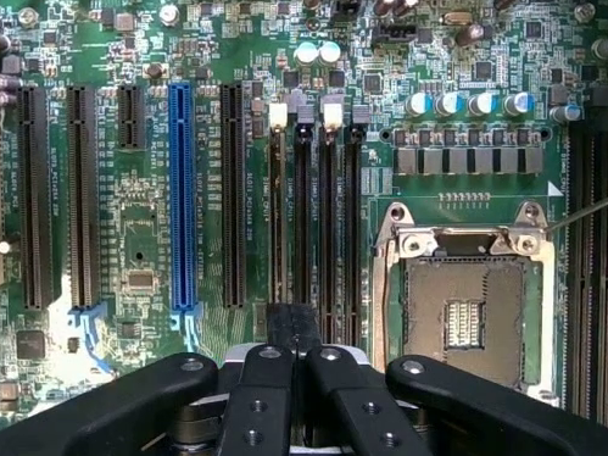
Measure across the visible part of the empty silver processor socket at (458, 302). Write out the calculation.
True span ≈ 7.7 cm
Opposite edges: (373, 302), (552, 302)
Apparent span = 552 - 373 = 179 px
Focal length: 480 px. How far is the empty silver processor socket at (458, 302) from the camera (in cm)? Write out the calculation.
Distance from the camera = focal length * true span / apparent span = 480 * 7.7 / 179 = 20.6 cm
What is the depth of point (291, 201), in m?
0.200
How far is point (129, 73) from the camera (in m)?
0.200
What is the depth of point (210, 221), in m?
0.202
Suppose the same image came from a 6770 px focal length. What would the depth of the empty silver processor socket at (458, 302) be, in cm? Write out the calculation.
Distance from the camera = focal length * true span / apparent span = 6770 * 7.7 / 179 = 291.2 cm
